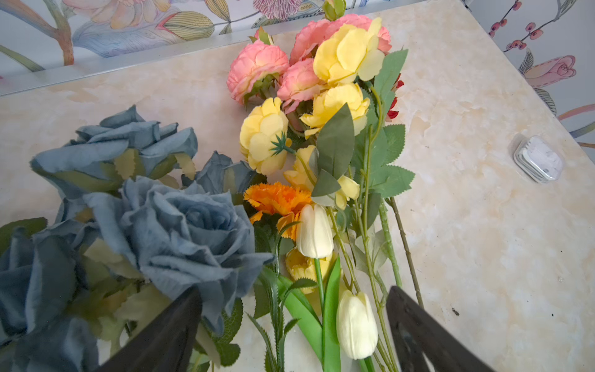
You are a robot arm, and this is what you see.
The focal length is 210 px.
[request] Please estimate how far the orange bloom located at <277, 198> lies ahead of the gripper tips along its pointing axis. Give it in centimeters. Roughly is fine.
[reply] about 8 centimeters
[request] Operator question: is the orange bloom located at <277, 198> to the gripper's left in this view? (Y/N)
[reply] Y
